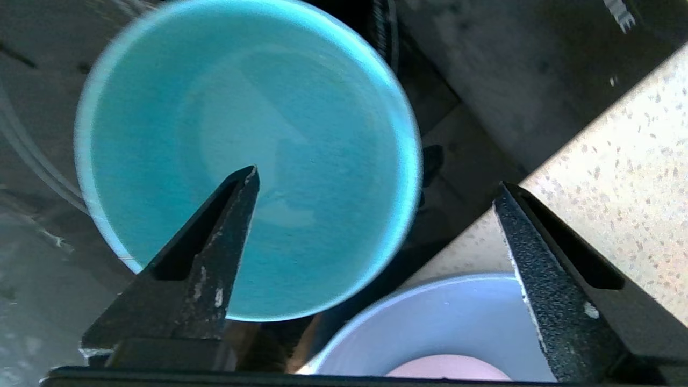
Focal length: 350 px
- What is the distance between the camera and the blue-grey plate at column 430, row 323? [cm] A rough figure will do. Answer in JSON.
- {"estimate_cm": 20}
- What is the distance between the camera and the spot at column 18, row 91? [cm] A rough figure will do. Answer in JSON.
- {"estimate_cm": 16}
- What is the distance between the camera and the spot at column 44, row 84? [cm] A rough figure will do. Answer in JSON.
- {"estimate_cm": 16}
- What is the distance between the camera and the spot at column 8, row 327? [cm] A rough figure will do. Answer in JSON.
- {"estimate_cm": 19}
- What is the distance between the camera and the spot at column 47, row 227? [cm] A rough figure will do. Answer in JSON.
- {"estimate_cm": 18}
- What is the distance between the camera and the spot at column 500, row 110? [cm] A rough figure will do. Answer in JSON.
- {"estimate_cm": 17}
